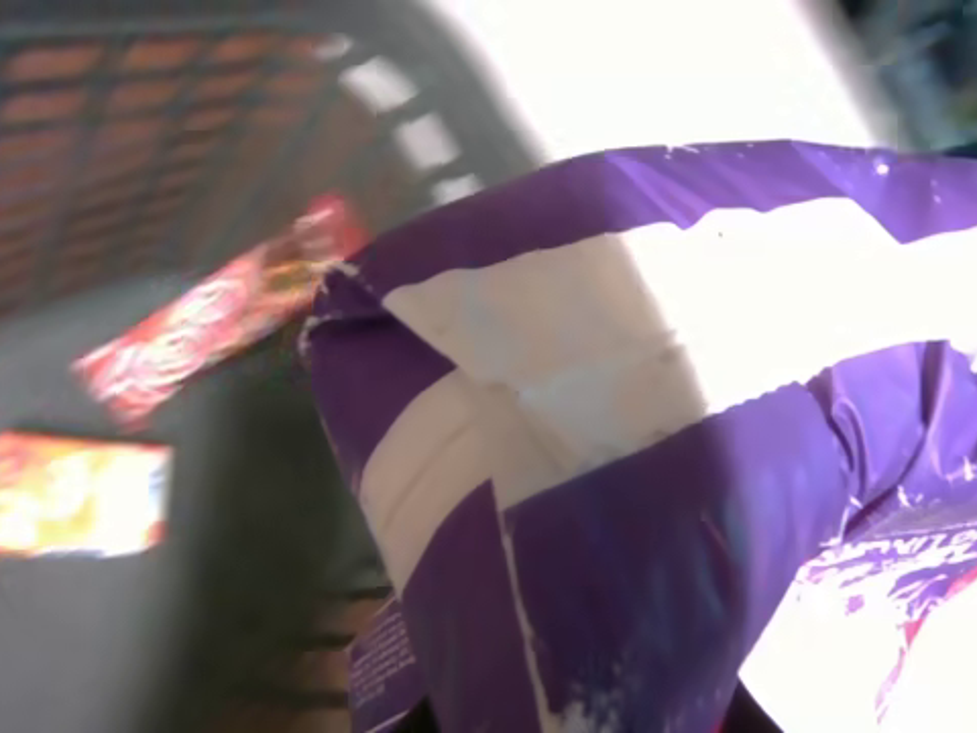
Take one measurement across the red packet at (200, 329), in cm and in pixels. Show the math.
True size: about 18.2 cm
Edges: (96, 400), (359, 223)
Size in the image = sqrt((359 - 96)^2 + (400 - 223)^2) = 317 px
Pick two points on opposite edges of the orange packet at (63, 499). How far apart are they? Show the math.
True size: about 6.3 cm
Edges: (63, 434), (63, 556)
Size in the image = 556 - 434 = 122 px
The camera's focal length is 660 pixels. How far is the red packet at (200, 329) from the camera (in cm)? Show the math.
Depth = focal length * true size / size in the image = 660 * 18.2 / 317 = 37.9 cm
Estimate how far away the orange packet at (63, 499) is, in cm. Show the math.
Depth = focal length * true size / size in the image = 660 * 6.3 / 122 = 34.1 cm
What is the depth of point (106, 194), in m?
0.298
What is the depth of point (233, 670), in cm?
36.5
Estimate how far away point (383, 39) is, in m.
0.295
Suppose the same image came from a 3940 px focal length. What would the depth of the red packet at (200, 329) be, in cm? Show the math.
Depth = focal length * true size / size in the image = 3940 * 18.2 / 317 = 226.2 cm
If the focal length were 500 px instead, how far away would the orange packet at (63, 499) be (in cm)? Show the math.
Depth = focal length * true size / size in the image = 500 * 6.3 / 122 = 25.8 cm
